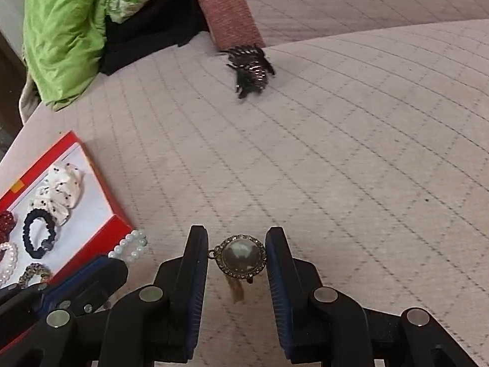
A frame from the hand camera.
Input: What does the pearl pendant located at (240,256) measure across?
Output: I'd put it at 2.0 centimetres.
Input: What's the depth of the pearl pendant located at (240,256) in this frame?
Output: The camera is 12.1 centimetres from the pearl pendant located at (240,256).
